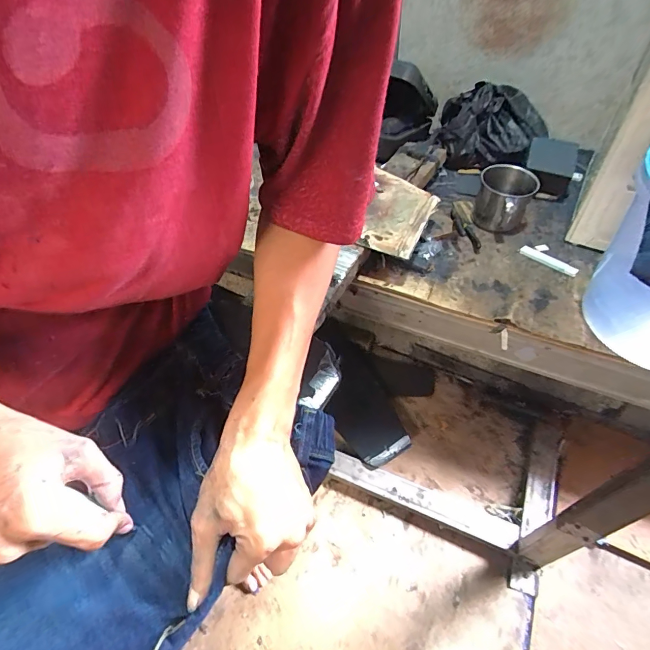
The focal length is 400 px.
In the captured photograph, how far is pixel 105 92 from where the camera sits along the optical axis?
0.637ft

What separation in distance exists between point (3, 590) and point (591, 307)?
2.140 feet

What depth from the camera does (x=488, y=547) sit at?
3.511 feet

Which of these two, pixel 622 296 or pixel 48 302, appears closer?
pixel 48 302

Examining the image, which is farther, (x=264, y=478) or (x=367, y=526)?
(x=367, y=526)

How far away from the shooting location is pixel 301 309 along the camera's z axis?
364mm

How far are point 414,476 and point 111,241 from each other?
1.112 metres

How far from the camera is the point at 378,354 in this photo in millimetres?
1436

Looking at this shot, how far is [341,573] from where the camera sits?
1.070 m

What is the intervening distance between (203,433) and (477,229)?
48.5 cm

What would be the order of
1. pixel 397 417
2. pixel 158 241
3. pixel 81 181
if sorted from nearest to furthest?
pixel 81 181 → pixel 158 241 → pixel 397 417

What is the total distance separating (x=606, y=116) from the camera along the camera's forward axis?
2.260 feet

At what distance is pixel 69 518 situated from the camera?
263 mm

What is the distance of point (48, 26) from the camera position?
164mm

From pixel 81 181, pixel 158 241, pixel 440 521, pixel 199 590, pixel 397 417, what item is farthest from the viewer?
pixel 397 417

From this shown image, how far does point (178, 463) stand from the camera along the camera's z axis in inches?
14.01

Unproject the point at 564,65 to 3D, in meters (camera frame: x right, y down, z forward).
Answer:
(0.459, -0.499, 0.778)

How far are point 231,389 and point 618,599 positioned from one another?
119.0cm

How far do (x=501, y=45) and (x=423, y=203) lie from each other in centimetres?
45.8

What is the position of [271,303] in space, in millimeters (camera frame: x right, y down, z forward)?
(-48, -19, 360)

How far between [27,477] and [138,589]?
0.128 meters

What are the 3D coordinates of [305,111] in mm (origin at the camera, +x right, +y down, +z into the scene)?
(-13, -137, 259)

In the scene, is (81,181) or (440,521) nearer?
(81,181)
